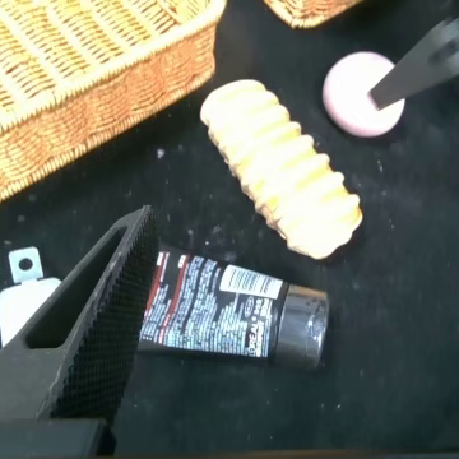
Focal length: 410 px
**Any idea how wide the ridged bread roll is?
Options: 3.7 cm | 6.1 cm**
6.1 cm

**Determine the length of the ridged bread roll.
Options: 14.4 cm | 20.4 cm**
14.4 cm

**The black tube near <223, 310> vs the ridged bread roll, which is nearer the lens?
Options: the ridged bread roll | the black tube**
the black tube

